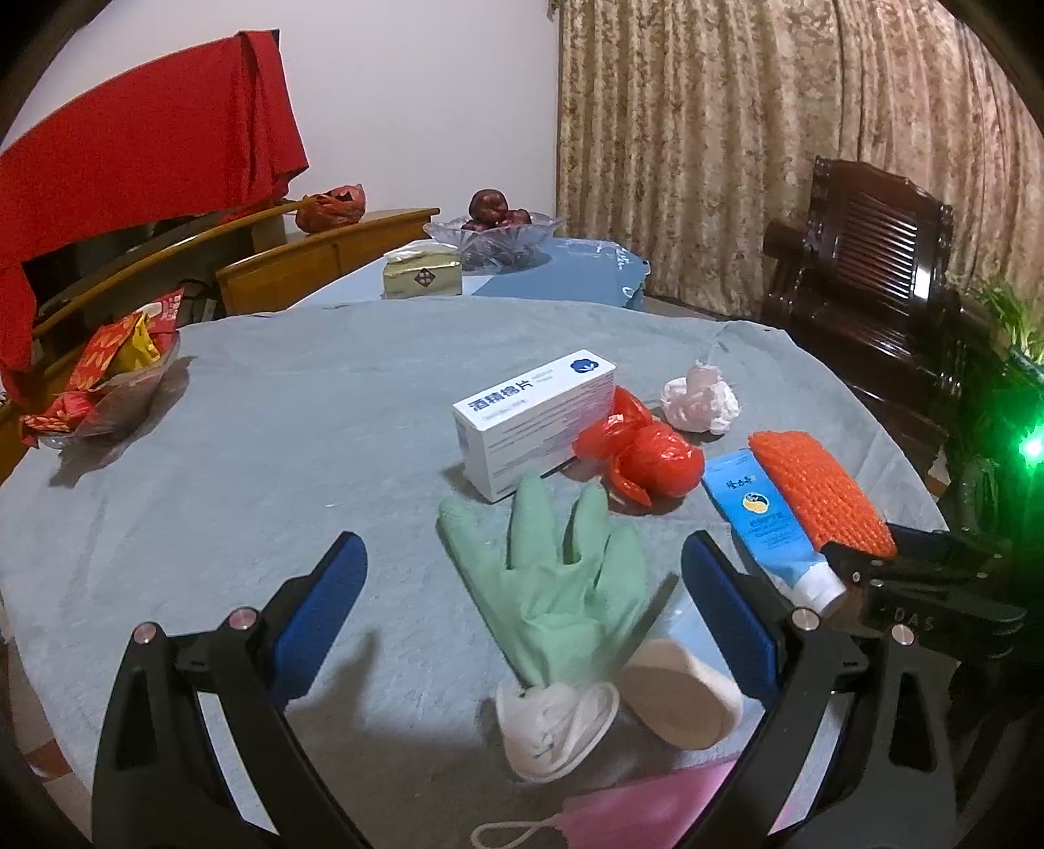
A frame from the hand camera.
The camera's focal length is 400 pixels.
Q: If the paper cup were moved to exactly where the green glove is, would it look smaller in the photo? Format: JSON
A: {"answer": "yes"}
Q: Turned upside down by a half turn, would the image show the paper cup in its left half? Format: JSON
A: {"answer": "yes"}
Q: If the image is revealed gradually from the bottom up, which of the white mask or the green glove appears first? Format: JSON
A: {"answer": "the white mask"}
